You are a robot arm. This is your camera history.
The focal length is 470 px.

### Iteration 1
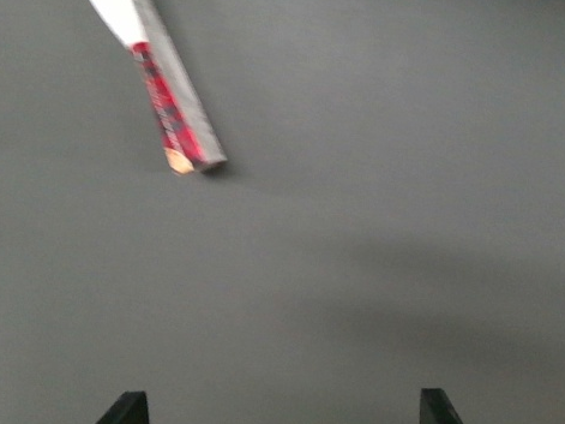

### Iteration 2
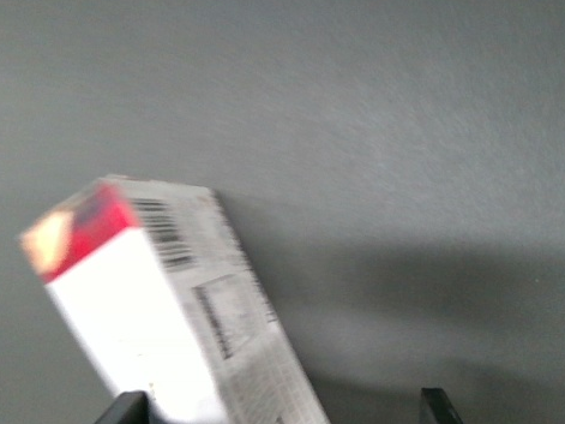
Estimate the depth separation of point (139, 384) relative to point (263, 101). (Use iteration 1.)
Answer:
4.7 in
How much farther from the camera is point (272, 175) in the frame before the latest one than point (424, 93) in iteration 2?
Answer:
15.8 in
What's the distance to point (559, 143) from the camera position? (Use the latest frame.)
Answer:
7.5 in
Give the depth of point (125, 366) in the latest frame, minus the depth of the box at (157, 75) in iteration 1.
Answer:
-15.2 in
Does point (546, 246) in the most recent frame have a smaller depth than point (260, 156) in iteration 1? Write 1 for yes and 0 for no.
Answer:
1
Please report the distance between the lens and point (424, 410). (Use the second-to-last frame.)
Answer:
5.3 in
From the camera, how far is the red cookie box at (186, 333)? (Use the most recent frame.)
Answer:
5.8 in
